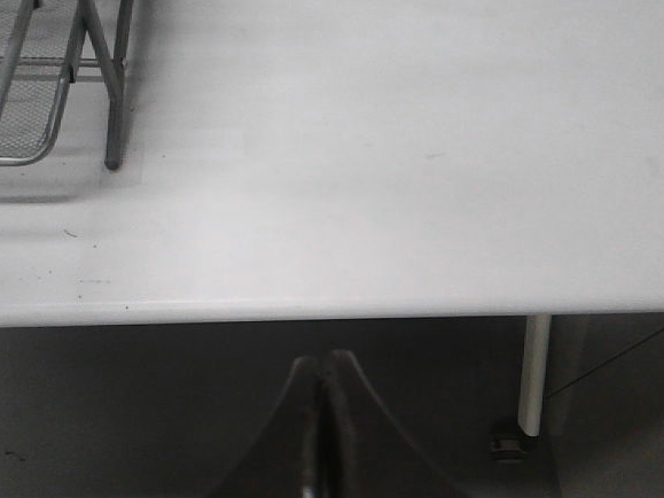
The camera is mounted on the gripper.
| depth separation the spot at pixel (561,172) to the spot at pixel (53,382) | 23.7 inches. |
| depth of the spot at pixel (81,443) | 41.5 inches. |
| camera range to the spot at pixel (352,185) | 16.8 inches. |
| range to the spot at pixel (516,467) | 42.0 inches. |
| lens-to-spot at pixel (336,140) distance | 17.5 inches. |
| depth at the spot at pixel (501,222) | 16.5 inches. |
